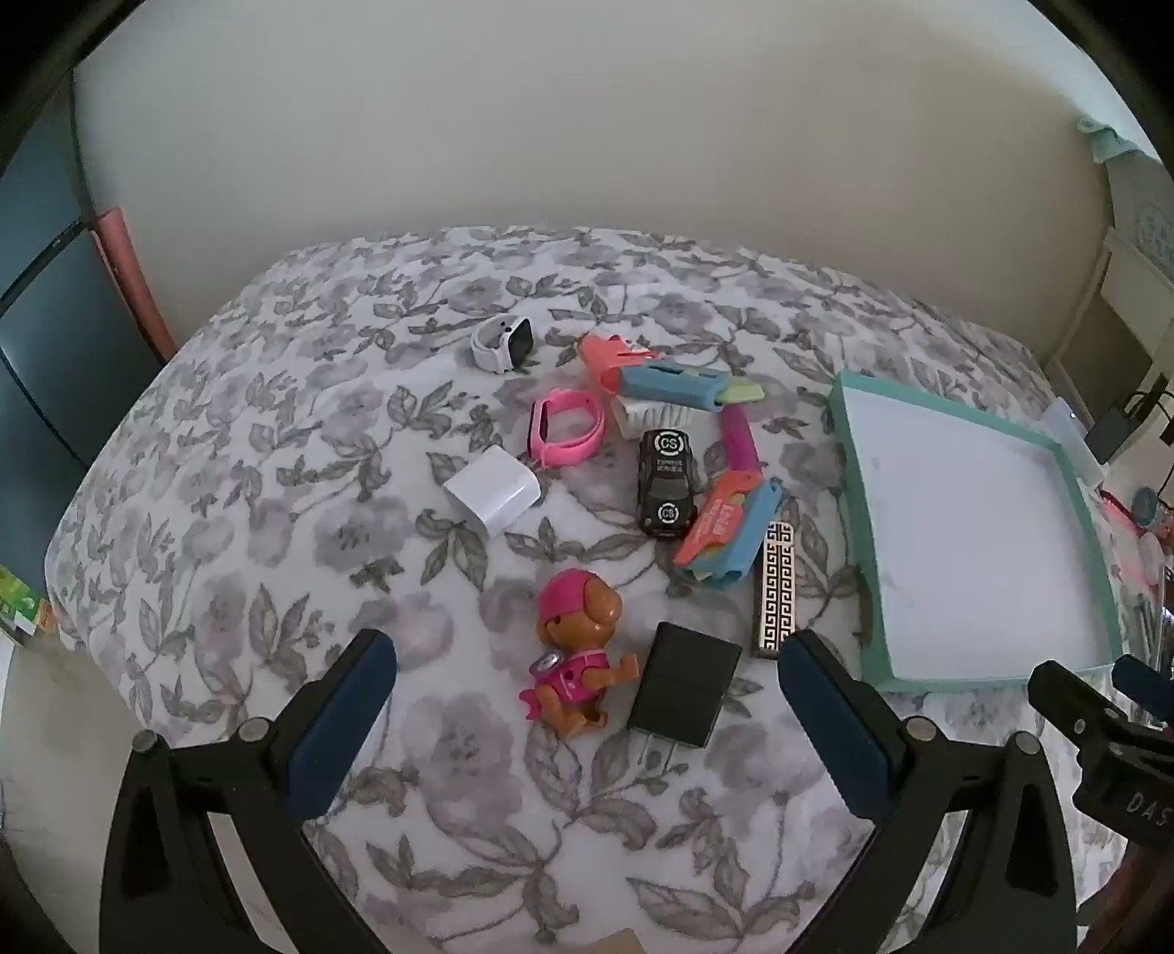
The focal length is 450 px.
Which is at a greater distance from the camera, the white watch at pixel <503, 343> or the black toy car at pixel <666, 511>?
The white watch
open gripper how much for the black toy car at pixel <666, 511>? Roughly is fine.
3 cm
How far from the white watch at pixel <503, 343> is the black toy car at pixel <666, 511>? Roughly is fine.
18 cm
